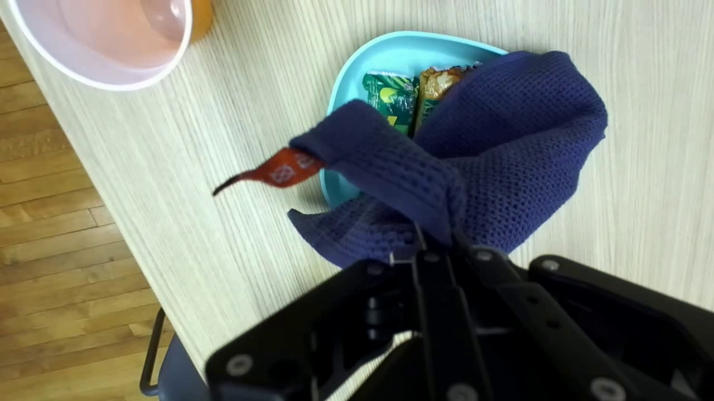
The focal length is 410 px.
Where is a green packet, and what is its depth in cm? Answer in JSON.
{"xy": [390, 87], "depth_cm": 34.1}
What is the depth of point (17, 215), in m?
1.133
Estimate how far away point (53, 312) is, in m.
1.267
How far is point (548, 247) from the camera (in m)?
0.450
